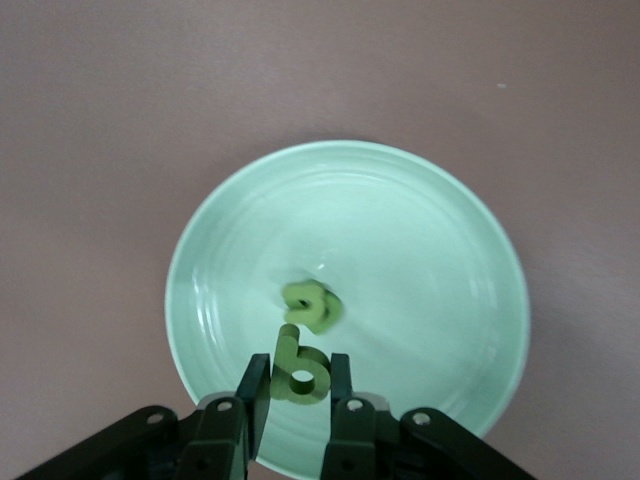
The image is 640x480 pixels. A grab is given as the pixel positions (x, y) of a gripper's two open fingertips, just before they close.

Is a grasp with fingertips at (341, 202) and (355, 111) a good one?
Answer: Yes

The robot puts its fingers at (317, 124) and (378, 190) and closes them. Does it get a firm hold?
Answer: No

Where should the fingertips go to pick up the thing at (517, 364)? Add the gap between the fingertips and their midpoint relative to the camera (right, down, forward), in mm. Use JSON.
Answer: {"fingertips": [[345, 192], [348, 124]], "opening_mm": 37, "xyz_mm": [13, -47, 214]}

